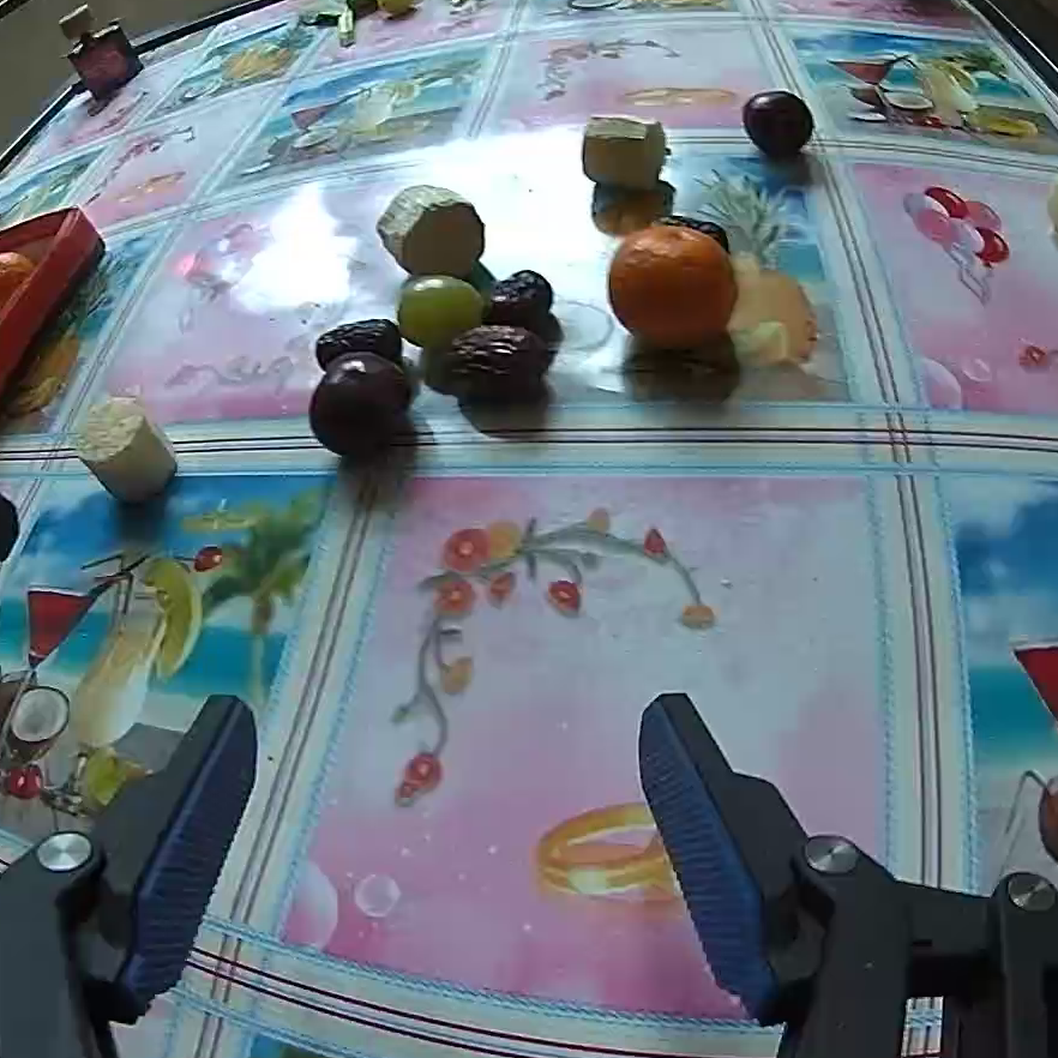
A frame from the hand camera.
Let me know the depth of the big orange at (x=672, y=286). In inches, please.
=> About 7.2 in
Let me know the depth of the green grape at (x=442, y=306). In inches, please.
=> About 8.5 in
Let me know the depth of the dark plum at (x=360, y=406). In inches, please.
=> About 7.9 in
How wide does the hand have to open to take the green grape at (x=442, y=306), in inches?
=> About 1.1 in
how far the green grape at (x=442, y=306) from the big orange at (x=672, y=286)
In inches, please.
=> About 2.7 in
